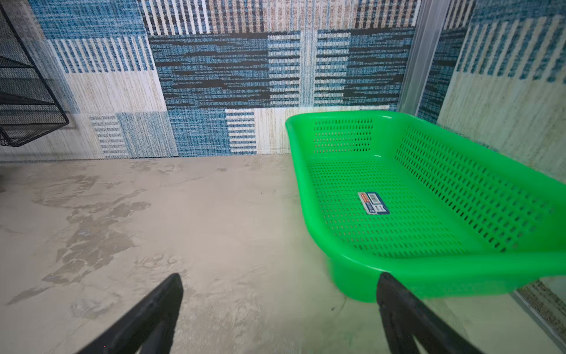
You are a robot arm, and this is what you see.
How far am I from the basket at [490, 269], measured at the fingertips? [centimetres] 14.9 cm.
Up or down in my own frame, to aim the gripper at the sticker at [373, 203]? Down.
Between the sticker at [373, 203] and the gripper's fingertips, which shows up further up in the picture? The sticker at [373, 203].
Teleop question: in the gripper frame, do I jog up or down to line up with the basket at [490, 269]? Down.
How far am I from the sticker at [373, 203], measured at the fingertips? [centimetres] 28.3 cm.
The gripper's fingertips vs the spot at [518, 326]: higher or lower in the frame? Higher.
